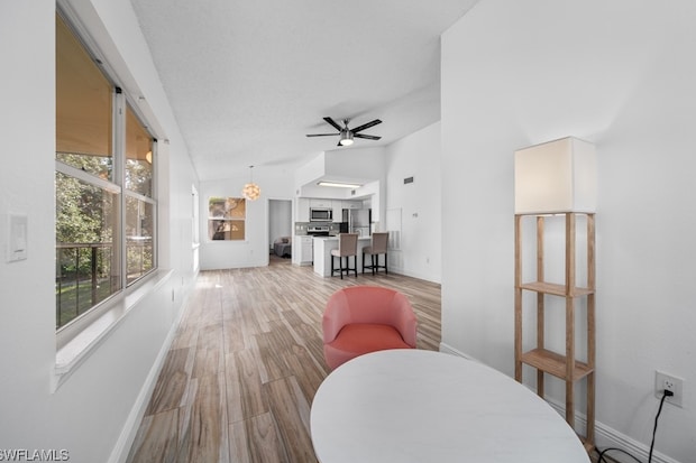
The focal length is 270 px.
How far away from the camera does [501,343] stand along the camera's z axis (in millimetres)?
1886

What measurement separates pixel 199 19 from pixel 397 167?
5293 millimetres

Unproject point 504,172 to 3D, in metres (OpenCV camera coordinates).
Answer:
(1.10, -0.42, 1.86)

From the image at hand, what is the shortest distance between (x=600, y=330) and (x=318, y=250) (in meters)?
5.57

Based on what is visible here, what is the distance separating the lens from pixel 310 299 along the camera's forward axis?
14.3ft

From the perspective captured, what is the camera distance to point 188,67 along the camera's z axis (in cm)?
233

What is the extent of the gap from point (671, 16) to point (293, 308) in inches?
161

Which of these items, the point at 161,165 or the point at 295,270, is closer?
the point at 161,165

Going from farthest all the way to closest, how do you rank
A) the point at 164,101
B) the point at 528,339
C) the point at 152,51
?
the point at 164,101
the point at 152,51
the point at 528,339

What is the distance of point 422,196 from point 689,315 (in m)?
4.94

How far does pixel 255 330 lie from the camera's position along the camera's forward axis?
309 cm

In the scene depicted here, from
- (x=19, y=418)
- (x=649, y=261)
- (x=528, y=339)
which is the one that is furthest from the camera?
(x=528, y=339)

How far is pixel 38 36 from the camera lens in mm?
800

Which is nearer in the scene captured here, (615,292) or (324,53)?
(615,292)

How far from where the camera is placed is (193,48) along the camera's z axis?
2.10 meters

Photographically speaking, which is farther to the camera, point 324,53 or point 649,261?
point 324,53

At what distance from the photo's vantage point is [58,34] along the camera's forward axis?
45.1 inches

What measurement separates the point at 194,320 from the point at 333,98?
131 inches

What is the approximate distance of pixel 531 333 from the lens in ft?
5.68

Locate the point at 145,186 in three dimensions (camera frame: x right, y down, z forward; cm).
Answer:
(-179, -40, 238)

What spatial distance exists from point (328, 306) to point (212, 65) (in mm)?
2303

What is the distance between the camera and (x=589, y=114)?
4.63 ft

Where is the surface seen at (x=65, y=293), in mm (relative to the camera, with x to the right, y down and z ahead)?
(-1232, 268, 1178)
